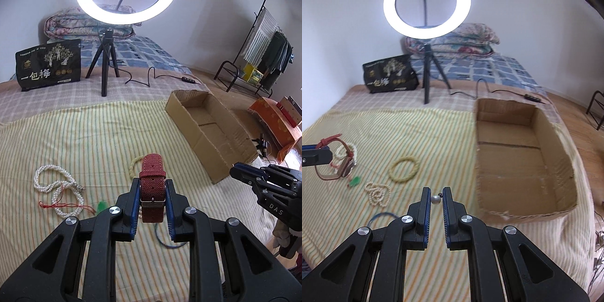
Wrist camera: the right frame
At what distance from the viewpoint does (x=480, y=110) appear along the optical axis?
0.332 metres

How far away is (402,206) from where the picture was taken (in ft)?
0.692

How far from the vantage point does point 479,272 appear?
0.135 ft

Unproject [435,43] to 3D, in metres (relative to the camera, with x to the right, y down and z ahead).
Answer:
(-0.107, -0.866, 0.899)

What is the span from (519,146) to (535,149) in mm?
42

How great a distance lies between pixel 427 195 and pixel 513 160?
8.54 inches

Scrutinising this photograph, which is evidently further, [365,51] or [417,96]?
[365,51]

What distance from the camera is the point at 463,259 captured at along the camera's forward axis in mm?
157

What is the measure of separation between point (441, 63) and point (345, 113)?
70.4 centimetres

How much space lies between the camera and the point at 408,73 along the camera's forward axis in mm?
462

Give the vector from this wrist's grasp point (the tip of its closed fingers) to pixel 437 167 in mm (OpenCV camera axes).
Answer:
(-15, -9, 136)

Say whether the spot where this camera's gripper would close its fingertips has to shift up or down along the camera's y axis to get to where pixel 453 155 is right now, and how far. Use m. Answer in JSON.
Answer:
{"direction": "up", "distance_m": 0.031}

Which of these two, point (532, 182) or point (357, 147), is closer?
point (532, 182)

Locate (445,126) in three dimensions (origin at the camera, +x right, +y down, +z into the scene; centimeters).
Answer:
(-1.9, -5.9, 34.3)

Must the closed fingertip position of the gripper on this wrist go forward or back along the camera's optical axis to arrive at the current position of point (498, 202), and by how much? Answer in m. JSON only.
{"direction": "forward", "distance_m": 0.080}

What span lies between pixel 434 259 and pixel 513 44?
176.1 centimetres

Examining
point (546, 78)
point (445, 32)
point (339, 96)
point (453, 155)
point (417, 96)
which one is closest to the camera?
point (453, 155)

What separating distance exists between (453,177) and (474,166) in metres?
0.044

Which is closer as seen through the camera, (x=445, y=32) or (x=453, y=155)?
(x=453, y=155)

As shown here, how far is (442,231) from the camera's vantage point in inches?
7.33

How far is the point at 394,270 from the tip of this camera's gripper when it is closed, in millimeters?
90

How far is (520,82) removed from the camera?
0.645 m

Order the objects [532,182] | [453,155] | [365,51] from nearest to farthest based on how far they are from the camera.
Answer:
[532,182]
[453,155]
[365,51]

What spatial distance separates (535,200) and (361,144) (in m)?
0.404

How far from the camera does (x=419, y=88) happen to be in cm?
52.5

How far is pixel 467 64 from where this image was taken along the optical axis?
0.839 metres

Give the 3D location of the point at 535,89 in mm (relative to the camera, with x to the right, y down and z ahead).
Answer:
(430, -310, 592)
